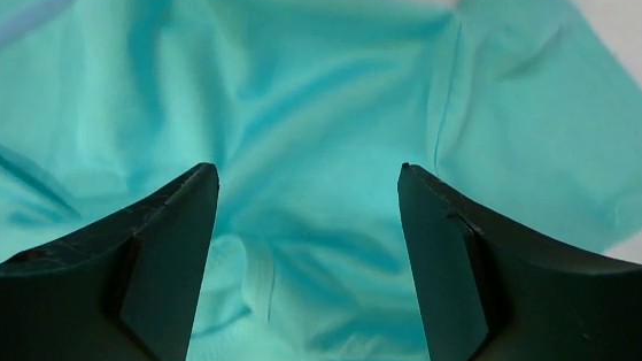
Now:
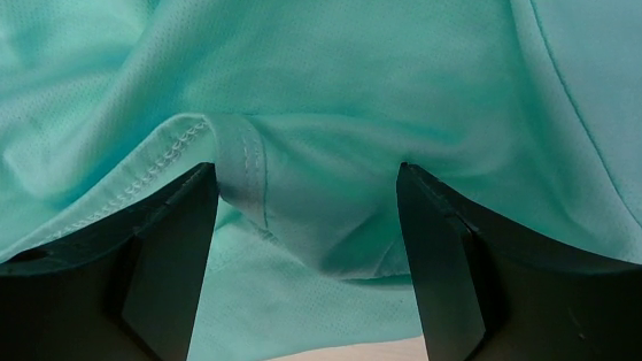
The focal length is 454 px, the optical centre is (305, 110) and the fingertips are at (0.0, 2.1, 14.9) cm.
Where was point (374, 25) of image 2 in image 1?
[353, 186]
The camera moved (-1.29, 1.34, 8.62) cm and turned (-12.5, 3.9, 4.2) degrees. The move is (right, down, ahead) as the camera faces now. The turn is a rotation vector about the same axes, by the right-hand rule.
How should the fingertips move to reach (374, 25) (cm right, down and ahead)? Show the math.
Match in image 1: (353, 186)
Lens distortion: small
Corrected for the turn = (353, 186) rotated by (12.5, -3.9, -4.2) degrees = (323, 84)
Disparity in y = 84 - 25 = 59 px
Pixels from centre = 84 - 110 = -26 px
Depth = (focal length · move down - pixels from centre · move ahead) / disparity = (454 · 1.34 - (-26) · 8.62) / 59 = (608.36 - (-224.12)) / 59 = 832.48 / 59 = 14.1 cm
Right of the camera = (x - centre x) · depth / focal length = (374 - 305) · 14.1 / 454 = 2.1 cm
Down from the camera = (y - centre y) · depth / focal length = (25 - 110) · 14.1 / 454 = -2.6 cm
From the fingertips = (right, down, depth) - fingertips = (2.1, -2.6, 14.1) - (0.0, 2.1, 14.9) = (2.1, -4.7, -0.8) cm
Between the fingers? no
